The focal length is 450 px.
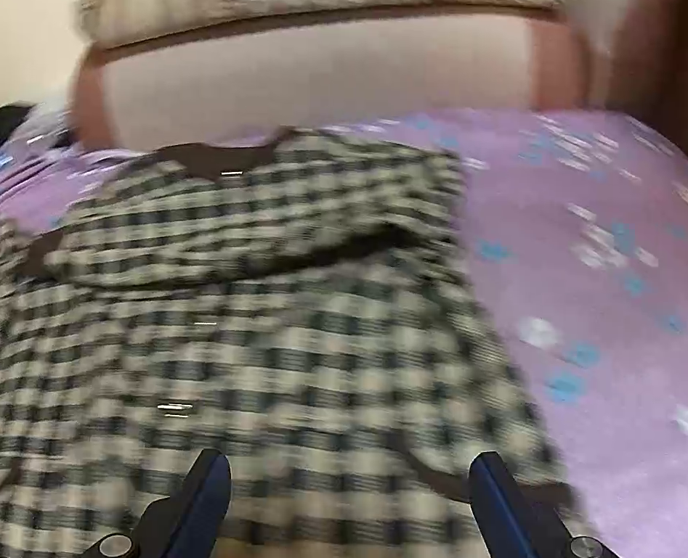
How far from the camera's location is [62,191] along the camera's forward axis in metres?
0.55

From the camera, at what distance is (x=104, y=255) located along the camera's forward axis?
349mm

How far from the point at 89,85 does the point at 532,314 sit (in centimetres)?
69.8

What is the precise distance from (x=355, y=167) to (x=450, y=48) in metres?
0.30

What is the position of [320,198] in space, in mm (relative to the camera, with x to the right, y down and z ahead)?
(-21, -71, 391)

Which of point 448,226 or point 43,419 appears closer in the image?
point 43,419

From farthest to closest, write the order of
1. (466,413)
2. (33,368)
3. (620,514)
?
(33,368) > (466,413) > (620,514)

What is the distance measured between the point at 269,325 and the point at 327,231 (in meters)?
0.09

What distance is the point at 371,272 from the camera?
1.036 feet

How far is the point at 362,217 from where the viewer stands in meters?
0.35

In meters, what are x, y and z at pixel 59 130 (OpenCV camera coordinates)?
(-0.486, -0.274, 0.634)

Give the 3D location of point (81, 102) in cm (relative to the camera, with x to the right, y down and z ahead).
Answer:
(-42.1, -30.2, 59.9)

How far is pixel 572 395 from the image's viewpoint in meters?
0.24

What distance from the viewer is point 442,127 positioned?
53.9 cm

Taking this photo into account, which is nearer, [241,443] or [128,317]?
[241,443]

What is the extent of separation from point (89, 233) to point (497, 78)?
1.832 feet

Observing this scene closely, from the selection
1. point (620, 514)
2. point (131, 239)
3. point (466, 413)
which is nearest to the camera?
point (620, 514)

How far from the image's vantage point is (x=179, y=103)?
590 millimetres

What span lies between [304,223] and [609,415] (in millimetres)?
268

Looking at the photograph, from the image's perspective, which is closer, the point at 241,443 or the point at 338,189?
the point at 241,443

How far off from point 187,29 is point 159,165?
259 mm

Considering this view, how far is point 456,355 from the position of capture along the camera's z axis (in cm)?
26.5

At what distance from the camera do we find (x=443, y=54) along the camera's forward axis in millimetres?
563
